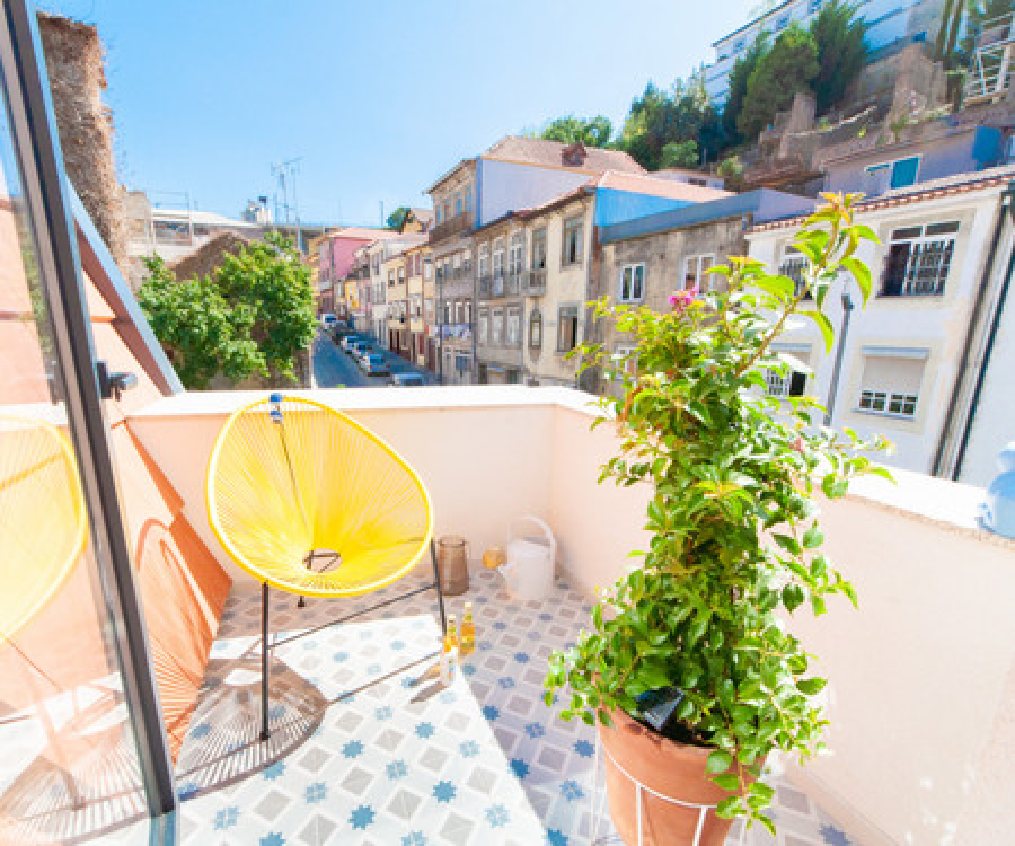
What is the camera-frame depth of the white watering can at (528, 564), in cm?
211.5
